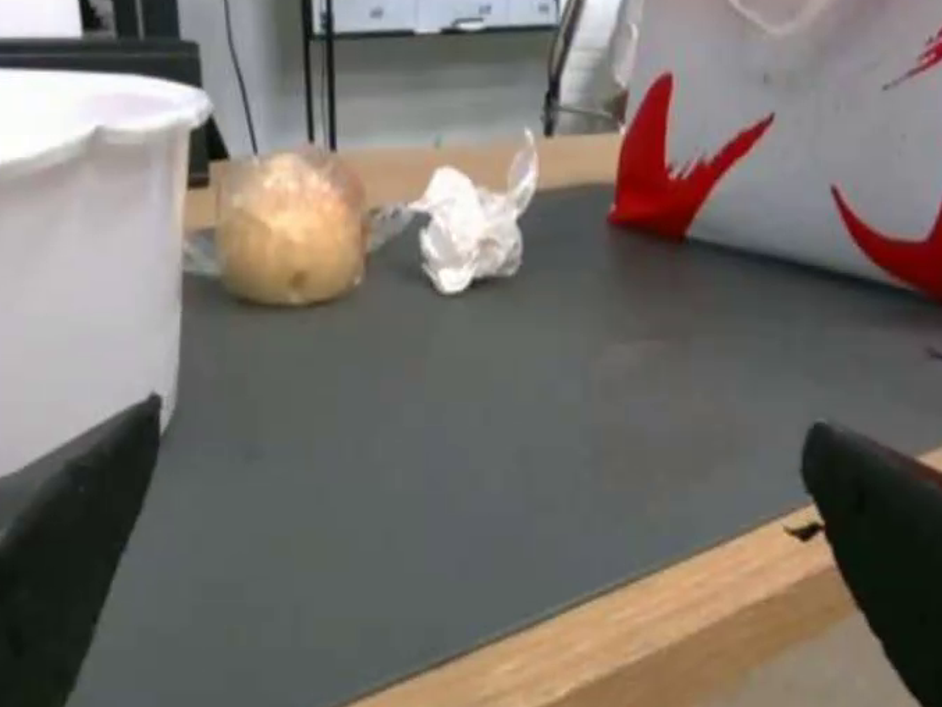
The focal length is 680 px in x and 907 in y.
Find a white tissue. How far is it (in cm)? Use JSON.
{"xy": [473, 237], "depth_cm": 39.3}
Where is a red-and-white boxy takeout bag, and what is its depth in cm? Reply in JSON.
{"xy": [863, 88], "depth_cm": 35.8}
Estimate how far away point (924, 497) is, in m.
0.087
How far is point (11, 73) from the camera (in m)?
0.300
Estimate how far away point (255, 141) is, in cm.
289.3
